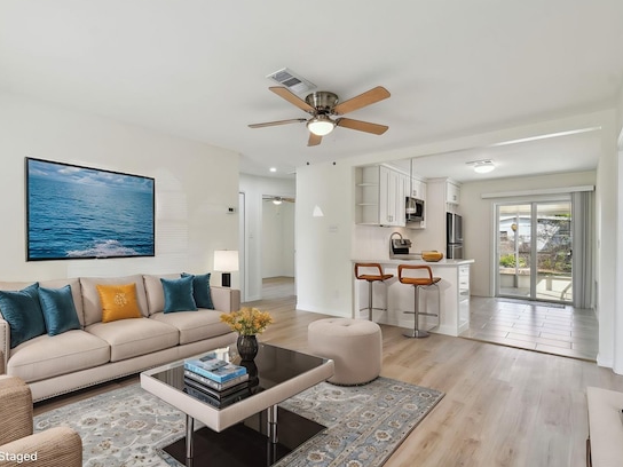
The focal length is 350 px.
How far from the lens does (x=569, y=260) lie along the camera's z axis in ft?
23.7

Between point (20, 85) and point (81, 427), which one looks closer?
point (81, 427)

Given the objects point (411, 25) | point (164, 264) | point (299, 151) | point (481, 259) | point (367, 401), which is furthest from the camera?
point (481, 259)

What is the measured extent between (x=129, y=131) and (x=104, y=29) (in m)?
2.00

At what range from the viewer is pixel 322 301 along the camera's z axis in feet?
20.0

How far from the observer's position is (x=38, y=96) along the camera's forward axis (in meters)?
3.27

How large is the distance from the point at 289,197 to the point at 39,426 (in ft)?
21.4

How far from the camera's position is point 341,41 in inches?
96.1

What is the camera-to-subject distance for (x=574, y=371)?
11.6 ft

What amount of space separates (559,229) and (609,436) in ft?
23.2

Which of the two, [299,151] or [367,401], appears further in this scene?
[299,151]

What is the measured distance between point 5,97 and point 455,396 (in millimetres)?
4761

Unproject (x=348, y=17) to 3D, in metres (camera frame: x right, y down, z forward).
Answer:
(0.23, -1.33, 2.19)

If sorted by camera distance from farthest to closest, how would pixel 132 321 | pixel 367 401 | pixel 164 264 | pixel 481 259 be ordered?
pixel 481 259 > pixel 164 264 > pixel 132 321 > pixel 367 401

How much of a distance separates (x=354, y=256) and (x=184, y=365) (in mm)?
3941

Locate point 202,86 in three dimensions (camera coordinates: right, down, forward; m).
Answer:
(-0.97, -1.30, 3.09)

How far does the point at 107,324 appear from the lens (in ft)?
10.7

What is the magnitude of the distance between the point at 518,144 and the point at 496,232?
3.44 metres

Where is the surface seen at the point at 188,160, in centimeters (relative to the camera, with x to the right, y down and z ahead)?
(-166, -98, 470)

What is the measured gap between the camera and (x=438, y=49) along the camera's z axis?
8.38 ft

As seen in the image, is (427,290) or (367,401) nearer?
(367,401)

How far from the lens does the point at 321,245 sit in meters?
6.14

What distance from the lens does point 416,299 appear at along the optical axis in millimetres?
4700
